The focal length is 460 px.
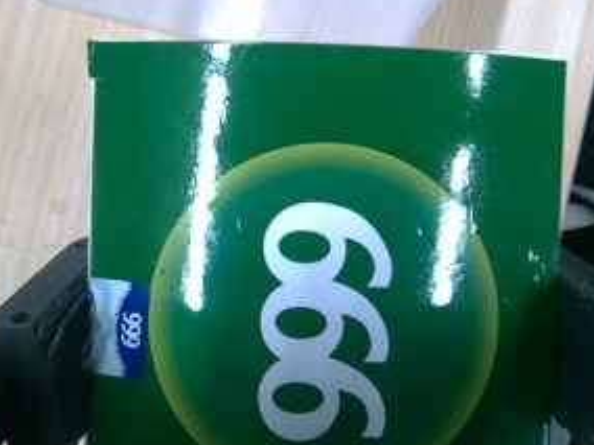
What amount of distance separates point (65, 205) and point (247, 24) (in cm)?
10.7

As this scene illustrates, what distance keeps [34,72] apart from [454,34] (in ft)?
0.578

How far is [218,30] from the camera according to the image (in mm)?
188

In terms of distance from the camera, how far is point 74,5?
0.185 metres

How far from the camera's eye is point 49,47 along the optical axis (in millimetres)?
184

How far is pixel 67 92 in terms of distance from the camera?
18.3cm

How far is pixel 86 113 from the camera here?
0.601ft

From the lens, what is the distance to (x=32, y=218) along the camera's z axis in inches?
7.06

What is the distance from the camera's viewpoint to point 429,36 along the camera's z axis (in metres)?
0.192

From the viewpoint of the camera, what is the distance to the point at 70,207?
0.180 metres

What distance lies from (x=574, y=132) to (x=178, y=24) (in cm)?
16.8

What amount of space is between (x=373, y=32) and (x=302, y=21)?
0.030 meters

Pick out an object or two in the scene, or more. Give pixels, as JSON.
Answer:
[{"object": "carton", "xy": [327, 176]}]

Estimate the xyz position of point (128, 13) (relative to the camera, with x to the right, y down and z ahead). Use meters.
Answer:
(-0.071, -0.088, 0.186)

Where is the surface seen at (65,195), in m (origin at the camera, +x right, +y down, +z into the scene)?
(-0.096, -0.011, 0.181)
